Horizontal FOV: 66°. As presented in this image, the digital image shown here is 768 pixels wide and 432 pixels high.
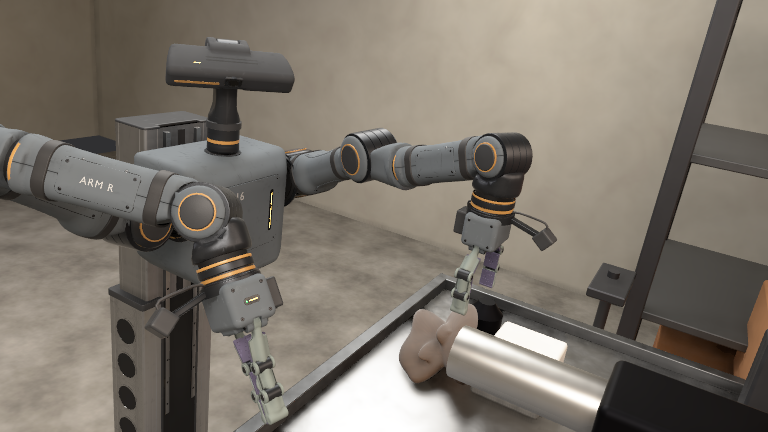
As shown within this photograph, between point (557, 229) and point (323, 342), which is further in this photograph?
point (557, 229)

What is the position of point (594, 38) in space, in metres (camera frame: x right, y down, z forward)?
(1.215, -1.025, 3.388)

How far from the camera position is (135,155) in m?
1.059

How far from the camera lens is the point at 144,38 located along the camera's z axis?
17.106 feet

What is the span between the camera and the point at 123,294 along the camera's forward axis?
124.4cm

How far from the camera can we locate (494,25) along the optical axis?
3.655 meters

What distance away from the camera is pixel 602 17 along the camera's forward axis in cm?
334.2

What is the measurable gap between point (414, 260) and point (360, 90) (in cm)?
129.7

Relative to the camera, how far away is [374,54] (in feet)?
13.509

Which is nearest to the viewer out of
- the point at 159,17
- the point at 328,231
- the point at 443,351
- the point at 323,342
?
the point at 443,351

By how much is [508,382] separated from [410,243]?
3225 mm

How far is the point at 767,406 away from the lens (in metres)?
1.095

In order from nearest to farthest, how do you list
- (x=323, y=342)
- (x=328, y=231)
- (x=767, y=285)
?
(x=767, y=285) → (x=323, y=342) → (x=328, y=231)

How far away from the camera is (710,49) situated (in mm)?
1694

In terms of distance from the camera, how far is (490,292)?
5.097 ft

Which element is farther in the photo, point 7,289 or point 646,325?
point 646,325

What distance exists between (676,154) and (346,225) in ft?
9.399

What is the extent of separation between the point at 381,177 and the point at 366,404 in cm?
43.0

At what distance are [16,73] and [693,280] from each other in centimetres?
533.5

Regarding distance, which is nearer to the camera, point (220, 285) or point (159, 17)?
point (220, 285)

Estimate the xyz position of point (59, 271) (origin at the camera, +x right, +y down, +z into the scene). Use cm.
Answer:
(-176.9, 30.3, 320.0)

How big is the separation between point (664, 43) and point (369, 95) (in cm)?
192.3

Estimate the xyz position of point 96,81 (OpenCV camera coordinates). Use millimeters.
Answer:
(-2780, -1300, 5674)
